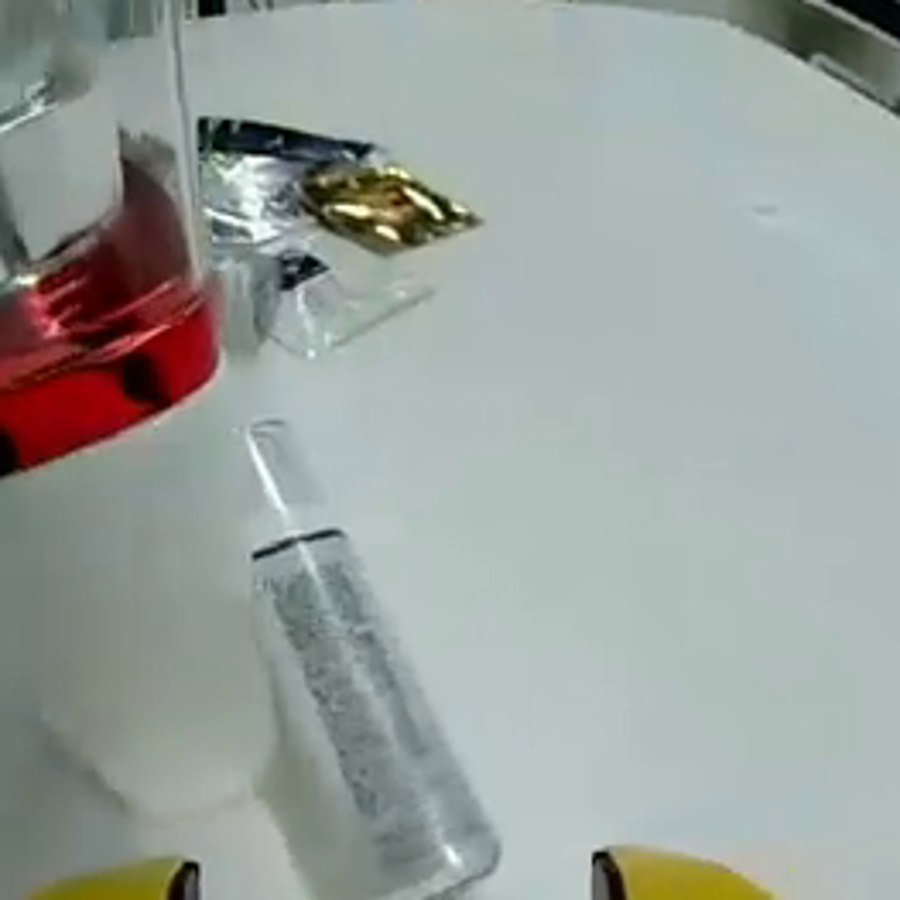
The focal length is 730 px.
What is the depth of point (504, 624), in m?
0.187
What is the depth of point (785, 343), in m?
0.273
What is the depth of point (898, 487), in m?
0.230
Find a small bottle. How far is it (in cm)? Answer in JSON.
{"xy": [422, 843], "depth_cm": 12.9}
